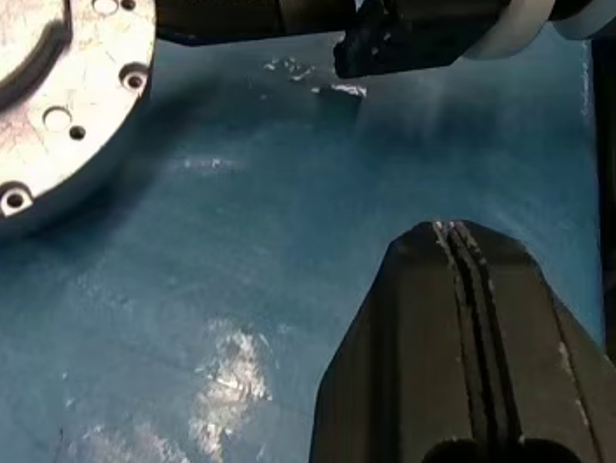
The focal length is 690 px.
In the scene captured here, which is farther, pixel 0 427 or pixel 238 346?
pixel 238 346

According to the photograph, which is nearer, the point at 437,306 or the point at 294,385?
the point at 437,306

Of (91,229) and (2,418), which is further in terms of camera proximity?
(91,229)

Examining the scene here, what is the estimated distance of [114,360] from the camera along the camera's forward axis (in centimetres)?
15.6

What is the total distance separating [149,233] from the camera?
179mm

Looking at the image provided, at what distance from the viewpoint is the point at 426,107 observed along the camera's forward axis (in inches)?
9.18

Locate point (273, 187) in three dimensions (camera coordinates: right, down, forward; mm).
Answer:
(-9, -12, 196)

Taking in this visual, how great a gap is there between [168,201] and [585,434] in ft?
0.47

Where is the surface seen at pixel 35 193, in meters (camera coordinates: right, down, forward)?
(-0.054, -0.008, 0.144)

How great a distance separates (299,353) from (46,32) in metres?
0.09

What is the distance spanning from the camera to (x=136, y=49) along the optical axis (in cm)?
15.1

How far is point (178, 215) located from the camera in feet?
0.60

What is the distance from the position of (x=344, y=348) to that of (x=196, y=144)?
13.6 cm

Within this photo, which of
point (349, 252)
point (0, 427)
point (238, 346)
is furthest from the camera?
point (349, 252)

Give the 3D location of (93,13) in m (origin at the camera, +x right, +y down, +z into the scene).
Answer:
(-0.046, -0.047, 0.150)

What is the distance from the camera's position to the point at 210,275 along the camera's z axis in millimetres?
175

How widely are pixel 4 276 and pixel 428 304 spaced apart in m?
0.12

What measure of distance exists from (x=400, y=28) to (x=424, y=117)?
0.07 metres

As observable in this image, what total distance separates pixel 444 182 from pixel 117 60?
10.5 cm

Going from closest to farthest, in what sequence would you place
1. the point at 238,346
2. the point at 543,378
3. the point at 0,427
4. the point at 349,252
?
the point at 543,378 → the point at 0,427 → the point at 238,346 → the point at 349,252

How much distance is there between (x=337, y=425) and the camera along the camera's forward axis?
0.214 ft

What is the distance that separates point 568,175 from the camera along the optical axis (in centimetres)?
22.7

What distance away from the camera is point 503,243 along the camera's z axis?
84 mm
